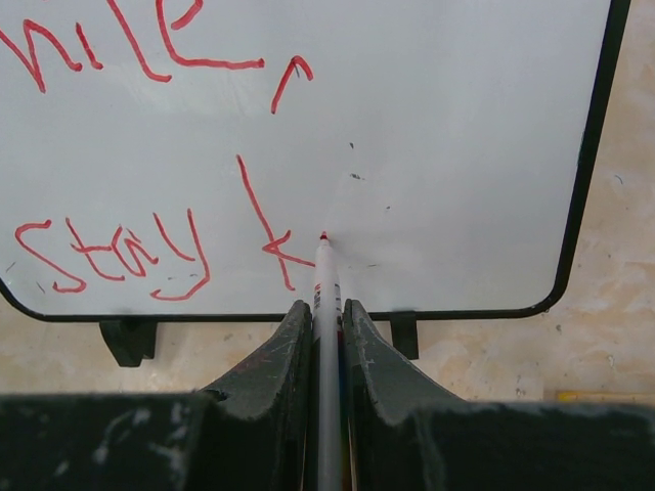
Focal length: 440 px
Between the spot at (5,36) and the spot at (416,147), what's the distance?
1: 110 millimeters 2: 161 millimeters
2
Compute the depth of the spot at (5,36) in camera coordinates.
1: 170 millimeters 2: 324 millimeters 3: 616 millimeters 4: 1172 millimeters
1
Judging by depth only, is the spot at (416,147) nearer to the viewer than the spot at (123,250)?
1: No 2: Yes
2
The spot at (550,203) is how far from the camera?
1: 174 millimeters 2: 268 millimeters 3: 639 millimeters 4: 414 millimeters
1
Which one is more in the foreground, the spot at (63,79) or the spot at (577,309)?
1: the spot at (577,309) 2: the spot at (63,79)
2
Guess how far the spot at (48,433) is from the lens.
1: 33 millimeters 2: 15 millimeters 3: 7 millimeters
1
